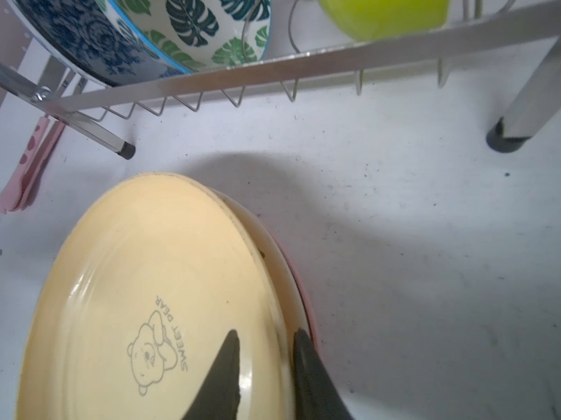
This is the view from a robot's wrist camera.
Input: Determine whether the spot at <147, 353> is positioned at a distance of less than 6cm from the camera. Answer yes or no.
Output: No
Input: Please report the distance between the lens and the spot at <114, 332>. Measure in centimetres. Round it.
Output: ~16cm
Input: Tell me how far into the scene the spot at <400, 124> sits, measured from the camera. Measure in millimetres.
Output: ~158mm
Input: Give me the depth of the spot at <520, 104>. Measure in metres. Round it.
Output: ~0.12m
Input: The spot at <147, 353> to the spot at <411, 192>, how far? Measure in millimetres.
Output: ~186mm
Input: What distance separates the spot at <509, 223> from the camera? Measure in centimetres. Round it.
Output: ~13cm
